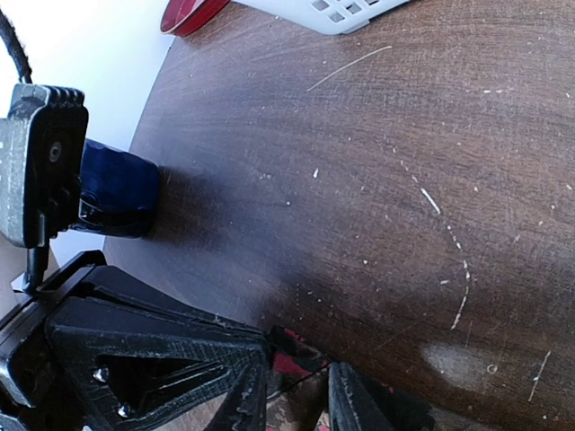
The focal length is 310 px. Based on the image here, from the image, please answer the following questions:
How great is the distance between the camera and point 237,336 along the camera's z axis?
0.102m

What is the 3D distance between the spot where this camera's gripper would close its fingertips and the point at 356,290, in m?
0.045

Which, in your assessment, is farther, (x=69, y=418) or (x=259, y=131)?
(x=259, y=131)

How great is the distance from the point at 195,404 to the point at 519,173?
0.487 feet

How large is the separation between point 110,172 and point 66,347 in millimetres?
198

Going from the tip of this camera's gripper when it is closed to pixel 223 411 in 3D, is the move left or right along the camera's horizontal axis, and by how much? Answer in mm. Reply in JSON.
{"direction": "left", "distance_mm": 18}

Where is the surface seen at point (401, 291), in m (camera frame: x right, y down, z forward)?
(0.042, 0.030, 0.109)

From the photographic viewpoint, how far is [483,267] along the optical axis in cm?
9.0

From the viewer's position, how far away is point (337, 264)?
0.431 ft

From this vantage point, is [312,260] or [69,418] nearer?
[69,418]

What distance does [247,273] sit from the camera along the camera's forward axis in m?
0.169

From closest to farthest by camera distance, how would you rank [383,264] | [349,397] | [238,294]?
[349,397] < [383,264] < [238,294]

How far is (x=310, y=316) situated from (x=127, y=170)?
216mm

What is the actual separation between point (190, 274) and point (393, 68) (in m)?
0.186

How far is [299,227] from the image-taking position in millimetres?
150

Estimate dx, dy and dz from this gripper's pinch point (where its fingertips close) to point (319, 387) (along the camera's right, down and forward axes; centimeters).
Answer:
(0.8, 0.3, -0.2)

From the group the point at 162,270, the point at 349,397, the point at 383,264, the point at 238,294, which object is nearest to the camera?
the point at 349,397

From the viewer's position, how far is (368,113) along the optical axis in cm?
13.6

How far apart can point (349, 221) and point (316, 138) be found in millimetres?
50

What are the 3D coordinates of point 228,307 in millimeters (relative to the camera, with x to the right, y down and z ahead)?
(-38, 56, 174)

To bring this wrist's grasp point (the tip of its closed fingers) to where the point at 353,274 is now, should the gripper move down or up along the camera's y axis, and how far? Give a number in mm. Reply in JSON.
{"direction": "up", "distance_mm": 29}

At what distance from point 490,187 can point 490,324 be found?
0.048 meters

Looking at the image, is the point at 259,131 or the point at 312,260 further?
the point at 259,131

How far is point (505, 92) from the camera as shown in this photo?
0.093 meters

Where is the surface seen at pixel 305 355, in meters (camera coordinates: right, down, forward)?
(0.005, 0.051, 0.102)

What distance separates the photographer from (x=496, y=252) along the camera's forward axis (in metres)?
0.088

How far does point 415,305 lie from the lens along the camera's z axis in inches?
4.09
